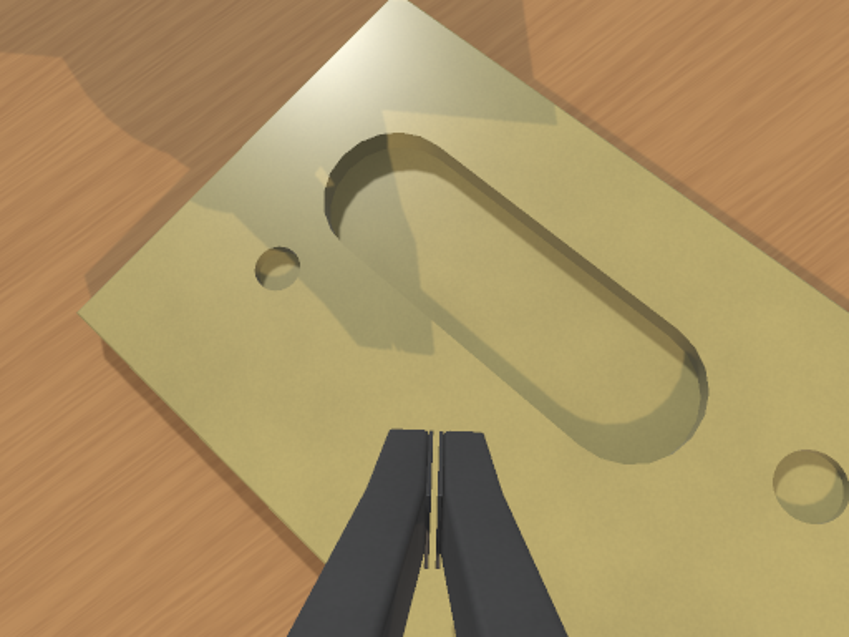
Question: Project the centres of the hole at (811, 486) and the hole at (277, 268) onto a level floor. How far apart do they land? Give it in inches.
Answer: about 5 inches

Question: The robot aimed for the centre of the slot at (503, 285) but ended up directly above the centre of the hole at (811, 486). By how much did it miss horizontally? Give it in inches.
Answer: about 3 inches

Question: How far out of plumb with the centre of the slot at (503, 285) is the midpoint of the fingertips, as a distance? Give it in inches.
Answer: about 2 inches

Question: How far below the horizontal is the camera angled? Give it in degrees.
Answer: about 73°

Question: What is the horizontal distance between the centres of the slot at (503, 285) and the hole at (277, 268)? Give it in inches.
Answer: about 2 inches

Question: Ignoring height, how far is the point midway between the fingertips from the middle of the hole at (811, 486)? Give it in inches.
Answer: about 3 inches

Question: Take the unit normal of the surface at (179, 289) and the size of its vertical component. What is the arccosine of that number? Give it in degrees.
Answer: about 0°

